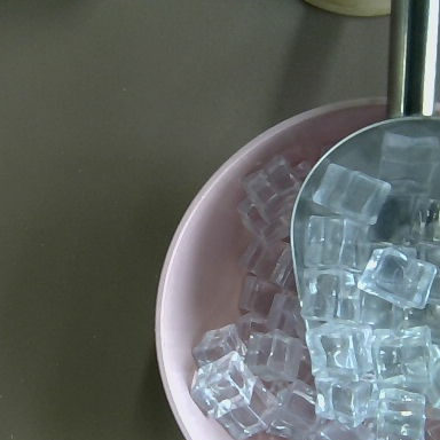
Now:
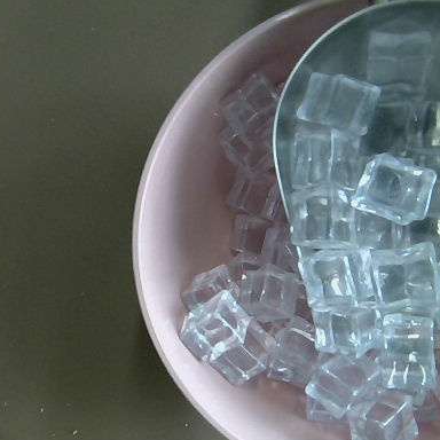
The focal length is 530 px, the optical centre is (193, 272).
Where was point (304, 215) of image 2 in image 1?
[313, 291]
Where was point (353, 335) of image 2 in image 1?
[352, 405]
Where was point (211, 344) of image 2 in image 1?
[217, 400]
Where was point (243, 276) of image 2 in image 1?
[250, 336]
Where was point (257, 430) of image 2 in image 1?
out of view
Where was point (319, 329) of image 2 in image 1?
[319, 395]
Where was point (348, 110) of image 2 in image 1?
[361, 201]
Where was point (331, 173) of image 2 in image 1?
[341, 255]
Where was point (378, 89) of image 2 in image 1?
[389, 186]
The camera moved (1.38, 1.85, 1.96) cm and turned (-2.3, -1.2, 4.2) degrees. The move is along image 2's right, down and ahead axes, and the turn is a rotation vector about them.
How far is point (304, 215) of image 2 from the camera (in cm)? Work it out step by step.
Same point in image 1: (313, 291)
Lens distortion: small
Without the rotation = (313, 291) rotated by (2.3, 1.2, -4.2) degrees = (325, 260)
Disparity in y = 260 - 215 = 45 px
Pixels from centre = 260 - 272 = -12 px
Depth = (focal length · move down - pixels from centre · move ahead) / disparity = (530 · 1.85 - (-12) · 1.96) / 45 = (980.5 - (-23.52)) / 45 = 1004.02 / 45 = 22.3 cm
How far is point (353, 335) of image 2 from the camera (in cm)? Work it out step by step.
Same point in image 1: (352, 405)
Lens distortion: small
Without the rotation = (352, 405) rotated by (2.3, 1.2, -4.2) degrees = (371, 371)
Disparity in y = 371 - 335 = 36 px
Pixels from centre = 371 - 272 = 99 px
Depth = (focal length · move down - pixels from centre · move ahead) / disparity = (530 · 1.85 - 99 · 1.96) / 36 = (980.5 - 194.04) / 36 = 786.46 / 36 = 21.8 cm
